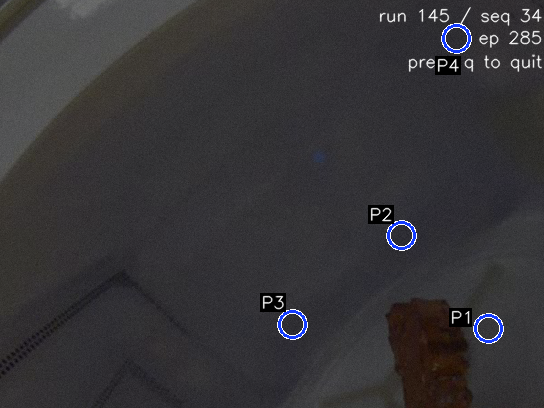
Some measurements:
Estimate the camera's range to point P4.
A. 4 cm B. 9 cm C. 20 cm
C
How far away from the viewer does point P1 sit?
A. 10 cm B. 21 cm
B
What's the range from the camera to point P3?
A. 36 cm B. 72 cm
A
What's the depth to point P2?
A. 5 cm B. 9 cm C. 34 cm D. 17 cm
C
